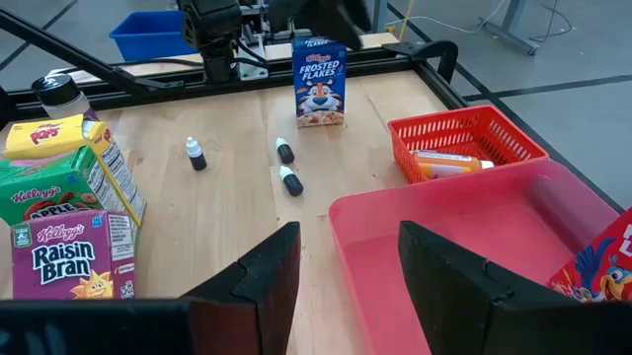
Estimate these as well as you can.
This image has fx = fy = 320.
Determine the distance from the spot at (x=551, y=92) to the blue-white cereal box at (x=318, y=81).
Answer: about 2.30 m
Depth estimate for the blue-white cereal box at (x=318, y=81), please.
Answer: about 0.44 m
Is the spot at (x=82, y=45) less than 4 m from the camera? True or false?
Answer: true
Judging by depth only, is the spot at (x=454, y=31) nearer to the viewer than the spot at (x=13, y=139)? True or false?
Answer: false
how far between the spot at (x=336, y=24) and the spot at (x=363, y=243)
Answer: about 0.24 m
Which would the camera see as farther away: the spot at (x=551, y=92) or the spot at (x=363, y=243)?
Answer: the spot at (x=551, y=92)
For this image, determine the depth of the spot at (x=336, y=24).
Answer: about 0.34 m
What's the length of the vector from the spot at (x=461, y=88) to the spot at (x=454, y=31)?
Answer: about 1.02 m
